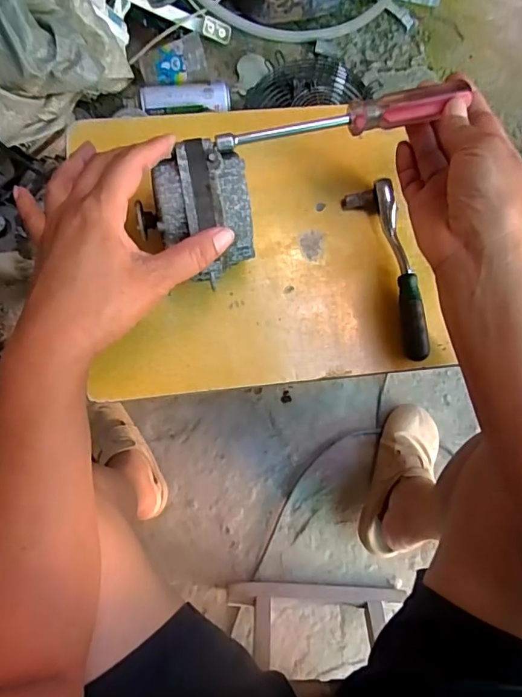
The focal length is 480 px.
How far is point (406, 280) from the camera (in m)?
0.382
